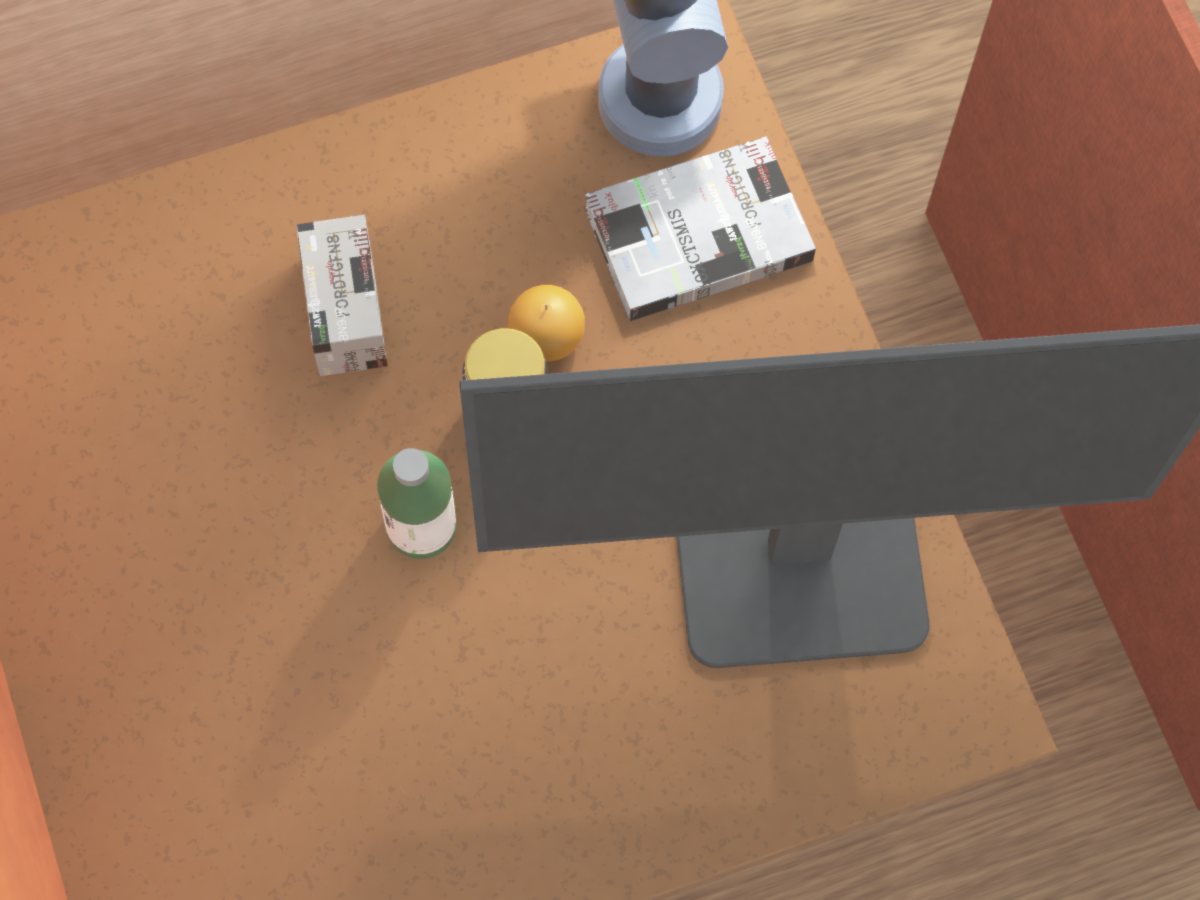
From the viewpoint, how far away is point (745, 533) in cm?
212.8

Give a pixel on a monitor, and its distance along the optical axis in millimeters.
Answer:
(823, 469), 1863 millimeters

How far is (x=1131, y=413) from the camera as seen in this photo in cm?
180.6

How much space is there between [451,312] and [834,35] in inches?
45.21

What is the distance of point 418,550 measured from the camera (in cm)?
210.2

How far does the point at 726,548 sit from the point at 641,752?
20.4 cm

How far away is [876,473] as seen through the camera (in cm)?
188.3

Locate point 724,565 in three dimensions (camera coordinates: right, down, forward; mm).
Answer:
(114, 105, 2117)

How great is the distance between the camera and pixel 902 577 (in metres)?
2.115

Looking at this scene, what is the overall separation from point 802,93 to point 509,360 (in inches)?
47.48

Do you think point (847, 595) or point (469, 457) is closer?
point (469, 457)

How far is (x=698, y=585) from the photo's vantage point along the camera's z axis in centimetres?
211.0

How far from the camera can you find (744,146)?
7.395ft

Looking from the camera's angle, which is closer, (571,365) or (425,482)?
(425,482)

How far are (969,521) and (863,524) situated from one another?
819mm

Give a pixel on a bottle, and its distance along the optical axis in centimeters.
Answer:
(417,503), 201.2 centimeters

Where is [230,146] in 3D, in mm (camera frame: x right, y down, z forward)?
(-362, -298, 2276)

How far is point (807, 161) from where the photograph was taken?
3102mm

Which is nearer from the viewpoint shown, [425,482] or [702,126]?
[425,482]
